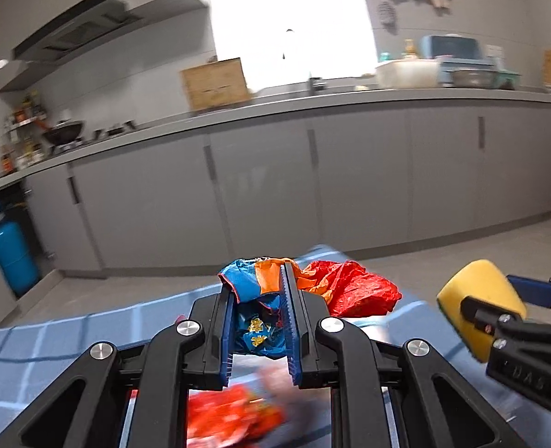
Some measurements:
the spot at pixel x=256, y=179 z distance from camera - 119cm
the blue gas cylinder at x=11, y=255 camera depth - 118cm
depth at the spot at pixel x=442, y=149 - 108cm
line length the spot at pixel x=311, y=79 to the blue gas cylinder at x=11, y=255 - 207cm
estimated 3D distance, the spot at pixel x=371, y=225 to the spot at pixel x=197, y=79 - 116cm
the spot at pixel x=355, y=214 to the spot at pixel x=330, y=202 dist - 13cm
measured distance the spot at pixel x=442, y=149 to the spot at pixel x=256, y=179 - 84cm
